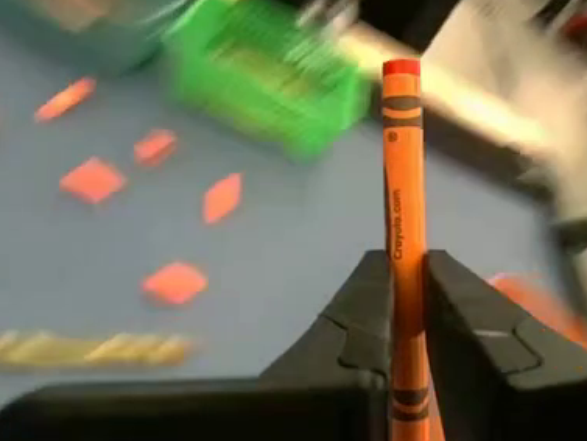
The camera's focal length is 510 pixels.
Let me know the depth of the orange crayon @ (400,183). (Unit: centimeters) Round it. 10
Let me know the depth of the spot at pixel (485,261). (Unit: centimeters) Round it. 45
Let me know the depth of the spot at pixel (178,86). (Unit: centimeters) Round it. 42
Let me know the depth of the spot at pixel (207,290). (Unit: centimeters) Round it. 31
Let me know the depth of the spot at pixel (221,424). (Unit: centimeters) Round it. 4
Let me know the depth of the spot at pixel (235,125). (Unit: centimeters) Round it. 43
